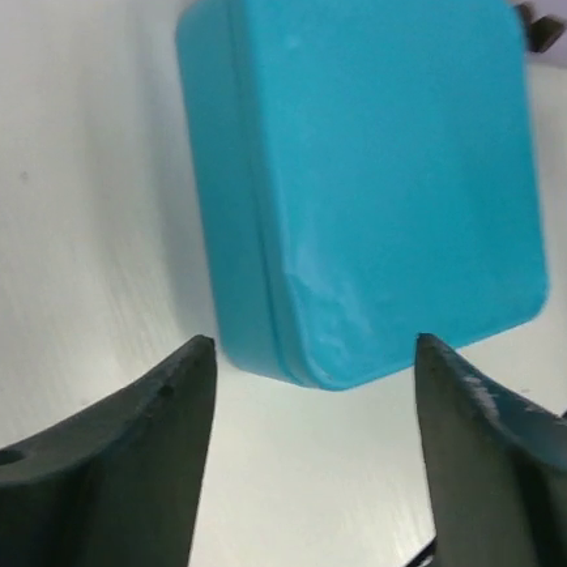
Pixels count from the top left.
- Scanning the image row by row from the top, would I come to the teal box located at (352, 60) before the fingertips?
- Yep.
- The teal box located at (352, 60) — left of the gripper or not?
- nope
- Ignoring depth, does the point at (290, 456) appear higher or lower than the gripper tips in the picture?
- Lower.
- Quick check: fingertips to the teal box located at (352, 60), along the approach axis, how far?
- Approximately 14.3 cm.
